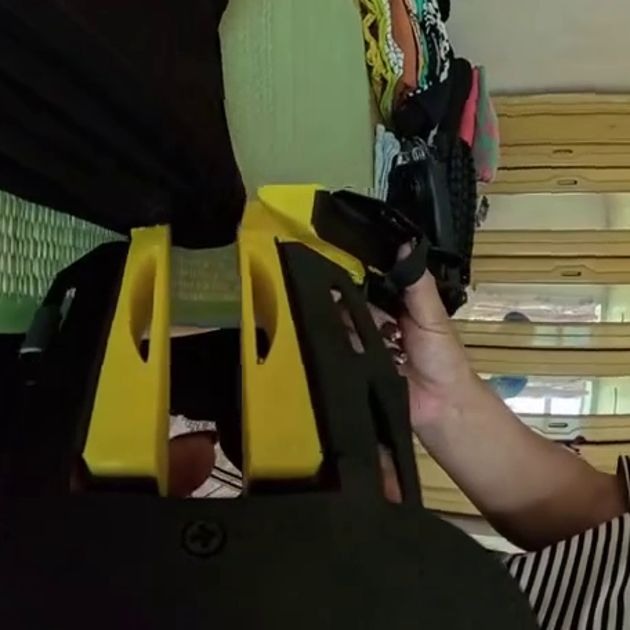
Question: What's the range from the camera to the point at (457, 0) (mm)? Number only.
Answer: 1152

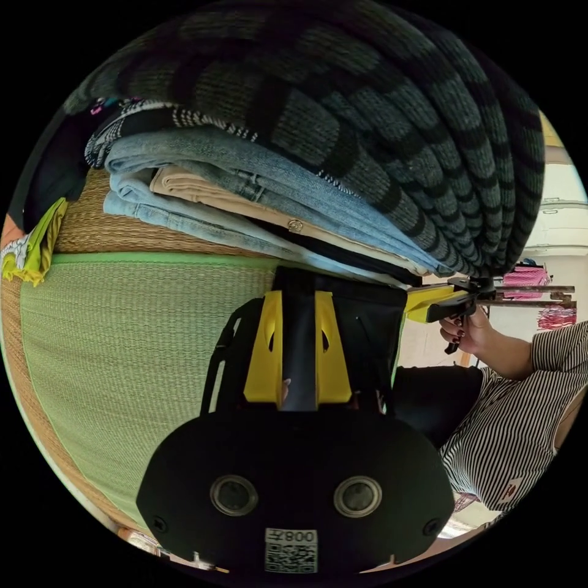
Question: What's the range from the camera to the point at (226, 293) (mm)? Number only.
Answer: 217

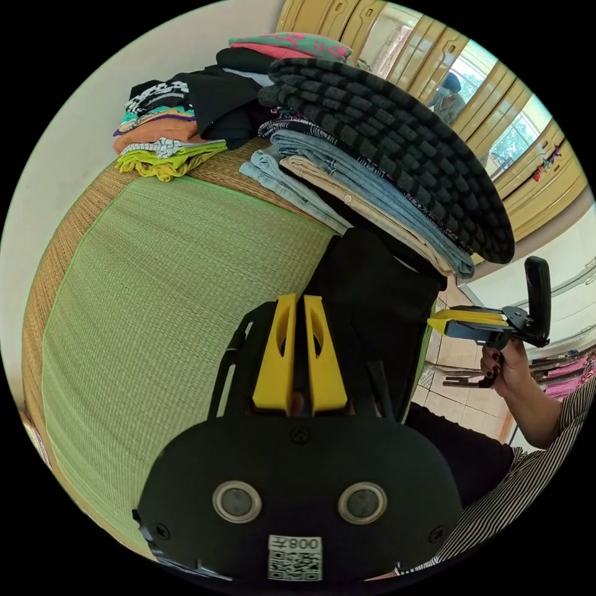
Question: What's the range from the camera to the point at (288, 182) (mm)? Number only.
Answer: 314

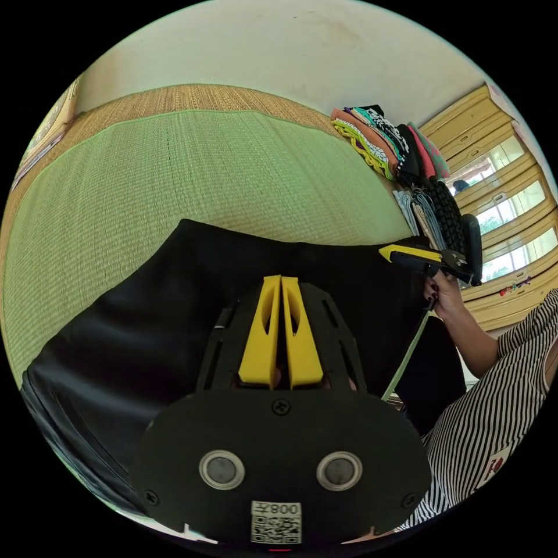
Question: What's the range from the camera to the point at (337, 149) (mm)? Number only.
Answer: 476

